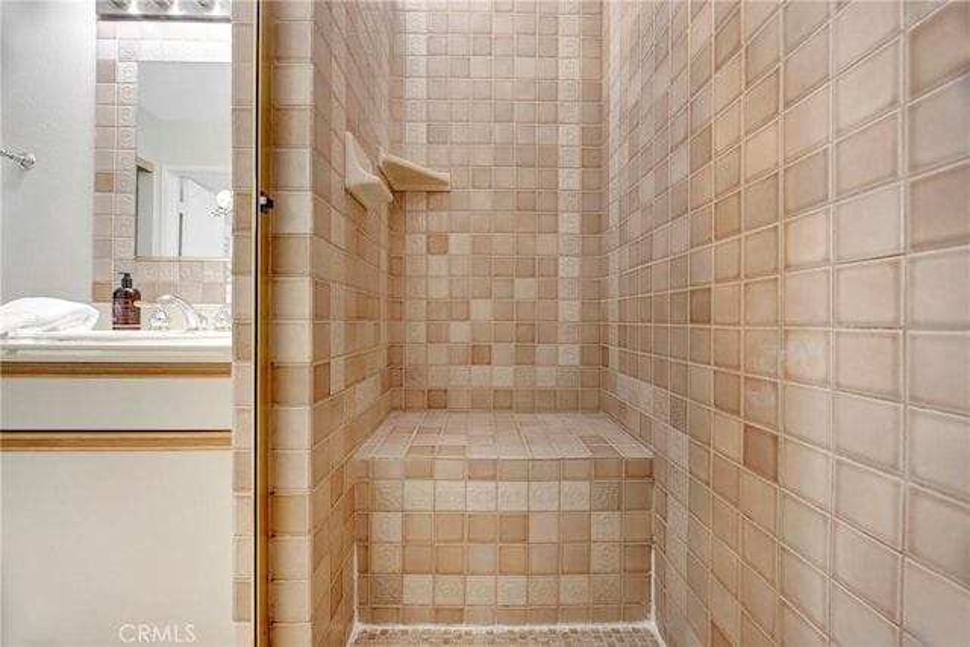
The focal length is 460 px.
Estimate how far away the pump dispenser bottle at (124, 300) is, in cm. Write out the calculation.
Endpoints: (126, 271), (126, 329)
True size ≈ 15.5 cm
Size in pixels = 329 − 271 = 58 px
Depth = focal length × true size / size in pixels = 460 × 15.5 / 58 = 122.9 cm
